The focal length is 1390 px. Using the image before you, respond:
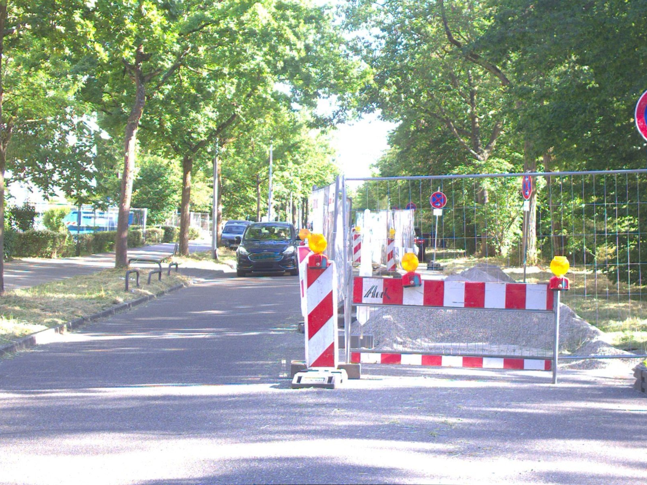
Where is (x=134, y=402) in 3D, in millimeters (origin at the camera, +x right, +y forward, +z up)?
(-1667, 12198, -1397)

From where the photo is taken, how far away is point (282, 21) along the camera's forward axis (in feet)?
118

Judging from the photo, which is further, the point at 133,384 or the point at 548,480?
the point at 133,384

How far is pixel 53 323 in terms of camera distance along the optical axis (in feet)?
65.9

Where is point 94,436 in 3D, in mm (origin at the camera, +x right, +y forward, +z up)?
(-1690, 10259, -1423)

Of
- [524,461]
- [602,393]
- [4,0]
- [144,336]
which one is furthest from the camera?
[4,0]

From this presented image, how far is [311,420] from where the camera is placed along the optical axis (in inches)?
429

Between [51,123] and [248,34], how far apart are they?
13.1 metres

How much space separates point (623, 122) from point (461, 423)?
17.5 metres

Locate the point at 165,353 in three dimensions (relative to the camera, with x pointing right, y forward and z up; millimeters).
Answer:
(-1945, 17025, -1351)

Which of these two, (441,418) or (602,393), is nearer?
(441,418)

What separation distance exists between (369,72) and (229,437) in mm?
38453

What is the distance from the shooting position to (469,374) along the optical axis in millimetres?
14427

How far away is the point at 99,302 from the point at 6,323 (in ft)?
16.0

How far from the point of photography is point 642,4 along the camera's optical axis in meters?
20.7

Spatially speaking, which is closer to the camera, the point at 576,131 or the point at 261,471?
the point at 261,471

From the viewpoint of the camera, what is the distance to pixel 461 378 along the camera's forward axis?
13898mm

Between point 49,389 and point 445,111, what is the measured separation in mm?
43118

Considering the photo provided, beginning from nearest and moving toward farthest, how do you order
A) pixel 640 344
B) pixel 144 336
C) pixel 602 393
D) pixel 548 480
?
pixel 548 480 < pixel 602 393 < pixel 640 344 < pixel 144 336

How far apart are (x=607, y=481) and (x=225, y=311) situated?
672 inches

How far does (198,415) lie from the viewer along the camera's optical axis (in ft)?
37.1

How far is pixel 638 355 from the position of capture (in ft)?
50.5

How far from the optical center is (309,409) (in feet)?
37.7
